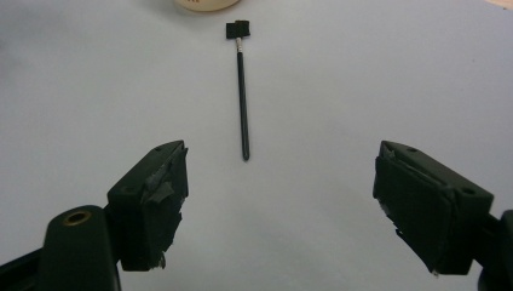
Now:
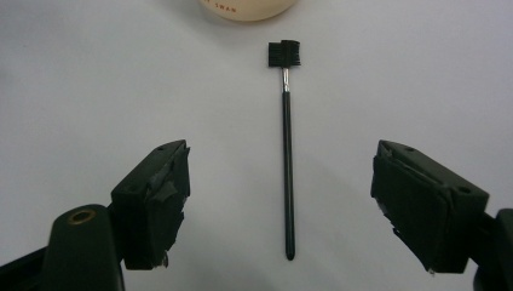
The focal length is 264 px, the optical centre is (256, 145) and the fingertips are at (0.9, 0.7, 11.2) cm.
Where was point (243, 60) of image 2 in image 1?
[206, 38]
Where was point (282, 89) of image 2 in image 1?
[237, 52]
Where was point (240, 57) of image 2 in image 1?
[204, 35]
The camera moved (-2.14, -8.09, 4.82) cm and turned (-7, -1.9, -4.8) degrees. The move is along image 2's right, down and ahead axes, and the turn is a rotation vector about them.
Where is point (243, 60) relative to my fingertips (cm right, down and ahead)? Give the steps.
In image 1: (206, 38)
Lens distortion: small
Corrected for the turn = (206, 38) rotated by (7, 1.9, 4.8) degrees = (223, -5)
Disparity in y = -5 - 60 = -65 px
Pixels from centre = -5 - 145 = -150 px
Depth = (focal length * move down - pixels from centre * move ahead) / disparity = (264 * (-8.09) - (-150) * 4.82) / (-65) = (-2135.76 - (-723)) / (-65) = -1412.76 / (-65) = 21.7 cm
Right of the camera = (x - centre x) * depth / focal length = (243 - 256) * 21.7 / 264 = -1.1 cm
Down from the camera = (y - centre y) * depth / focal length = (60 - 145) * 21.7 / 264 = -7.0 cm
From the fingertips = (right, down, depth) - fingertips = (-1.1, -7.0, 21.7) - (0.9, 0.7, 11.2) = (-2.0, -7.7, 10.5) cm
Would closing now pinch that exact spot? no
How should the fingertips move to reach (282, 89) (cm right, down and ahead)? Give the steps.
In image 1: (237, 52)
Lens distortion: small
Corrected for the turn = (237, 52) rotated by (7, 1.9, 4.8) degrees = (255, 13)
Disparity in y = 13 - 89 = -76 px
Pixels from centre = 13 - 145 = -132 px
Depth = (focal length * move down - pixels from centre * move ahead) / disparity = (264 * (-8.09) - (-132) * 4.82) / (-76) = (-2135.76 - (-636.24)) / (-76) = -1499.52 / (-76) = 19.7 cm
Right of the camera = (x - centre x) * depth / focal length = (282 - 256) * 19.7 / 264 = 1.9 cm
Down from the camera = (y - centre y) * depth / focal length = (89 - 145) * 19.7 / 264 = -4.2 cm
From the fingertips = (right, down, depth) - fingertips = (1.9, -4.2, 19.7) - (0.9, 0.7, 11.2) = (1.0, -4.9, 8.5) cm
Would closing now pinch that exact spot? no
